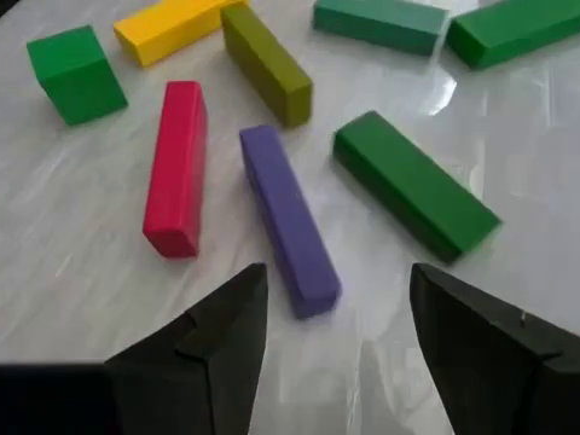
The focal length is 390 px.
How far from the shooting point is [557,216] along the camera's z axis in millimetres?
169

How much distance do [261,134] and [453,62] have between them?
0.424 feet

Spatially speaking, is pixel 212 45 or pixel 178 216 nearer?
pixel 178 216

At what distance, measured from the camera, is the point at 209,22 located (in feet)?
0.755

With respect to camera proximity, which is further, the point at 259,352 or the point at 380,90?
the point at 380,90

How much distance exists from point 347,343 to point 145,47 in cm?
18.4

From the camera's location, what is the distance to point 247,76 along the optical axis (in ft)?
0.704

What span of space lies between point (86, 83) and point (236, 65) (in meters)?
0.077

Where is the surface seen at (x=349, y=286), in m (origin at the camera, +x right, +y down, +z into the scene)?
(0.023, 0.027, 0.156)

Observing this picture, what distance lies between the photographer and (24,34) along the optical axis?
0.781 ft

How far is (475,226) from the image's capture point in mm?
151

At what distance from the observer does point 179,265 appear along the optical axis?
16.1 cm

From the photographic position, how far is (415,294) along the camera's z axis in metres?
0.102

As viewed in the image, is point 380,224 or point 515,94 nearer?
point 380,224

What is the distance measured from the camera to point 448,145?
19.0cm

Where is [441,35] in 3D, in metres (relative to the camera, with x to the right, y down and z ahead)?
(0.089, -0.107, 0.232)

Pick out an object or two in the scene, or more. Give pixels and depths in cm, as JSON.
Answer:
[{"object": "small green cube", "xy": [76, 74], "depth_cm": 18.3}, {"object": "red bar", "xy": [175, 168], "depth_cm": 15.4}, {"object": "purple bar", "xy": [288, 220], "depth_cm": 14.4}, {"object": "dark green bar", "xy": [415, 183], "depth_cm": 16.1}]

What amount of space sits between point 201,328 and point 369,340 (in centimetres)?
9.1
